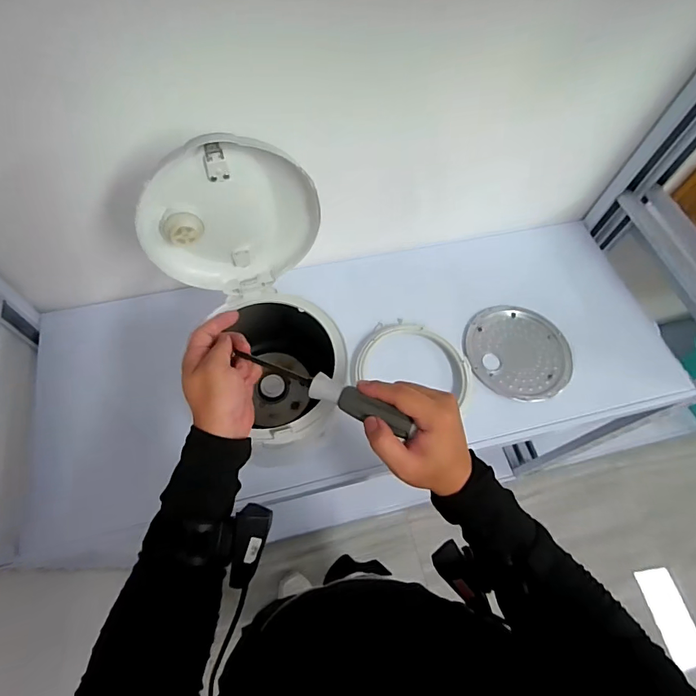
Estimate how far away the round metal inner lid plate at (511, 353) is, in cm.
76.2
